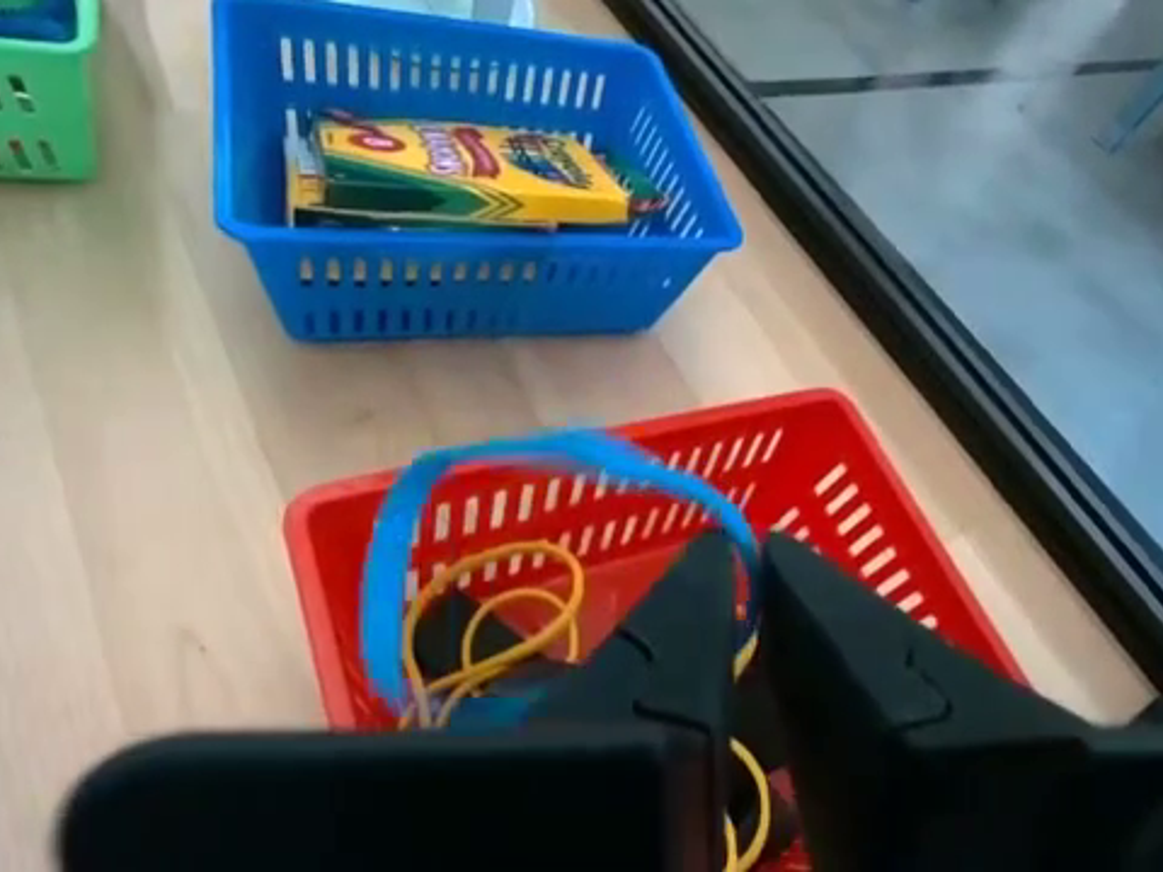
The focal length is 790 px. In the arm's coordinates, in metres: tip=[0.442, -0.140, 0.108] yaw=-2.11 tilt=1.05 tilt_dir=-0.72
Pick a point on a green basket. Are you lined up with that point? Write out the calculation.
Green basket: pixel (1, 124)
Where the gripper would land, going straight down: (579, 783)
Gap right in the picture ~ -0.193 m
Gap up in the picture ~ 0.159 m
Picture right, in the arm's axes = (cos(yaw), sin(yaw)) = (cos(-2.11), sin(-2.11)) = (-0.513, -0.858)
Picture up, in the arm's axes = (-sin(yaw), cos(yaw)) = (0.858, -0.513)
Move = gap right * picture right + gap up * picture up = -0.193 * (-0.513, -0.858) + 0.159 * (0.858, -0.513) = (0.235, 0.084) m
New position = tip + move = (0.442, -0.140) + (0.235, 0.084) = (0.677, -0.056) m
Distance to move = sqrt(0.235**2 + 0.084**2) = 0.250 m
Lined up (within 0.02 m)? 0.250 >= 0.02, so no
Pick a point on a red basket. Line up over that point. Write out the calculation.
Red basket: pixel (783, 449)
Where the gripper would land, going straight down: (579, 783)
Gap right in the picture ~ 0.047 m
Gap up in the picture ~ 0.090 m
Picture right, in the arm's axes = (cos(yaw), sin(yaw)) = (cos(-2.11), sin(-2.11)) = (-0.513, -0.858)
Picture up, in the arm's axes = (-sin(yaw), cos(yaw)) = (0.858, -0.513)
Move = gap right * picture right + gap up * picture up = 0.047 * (-0.513, -0.858) + 0.090 * (0.858, -0.513) = (0.053, -0.086) m
New position = tip + move = (0.442, -0.140) + (0.053, -0.086) = (0.495, -0.226) m
Distance to move = sqrt(0.053**2 + (-0.086)**2) = 0.101 m
Lined up to begin with (within 0.02 m)? 0.101 >= 0.02, so no
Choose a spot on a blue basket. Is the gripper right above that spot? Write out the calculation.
Blue basket: pixel (308, 56)
Where the gripper would land, going straight down: (579, 783)
Gap right in the picture ~ -0.123 m
Gap up in the picture ~ 0.217 m
Picture right, in the arm's axes = (cos(yaw), sin(yaw)) = (cos(-2.11), sin(-2.11)) = (-0.513, -0.858)
Picture up, in the arm's axes = (-sin(yaw), cos(yaw)) = (0.858, -0.513)
Move = gap right * picture right + gap up * picture up = -0.123 * (-0.513, -0.858) + 0.217 * (0.858, -0.513) = (0.249, -0.006) m
New position = tip + move = (0.442, -0.140) + (0.249, -0.006) = (0.691, -0.146) m
Distance to move = sqrt(0.249**2 + (-0.006)**2) = 0.249 m
Lined up (within 0.02 m)? 0.249 >= 0.02, so no
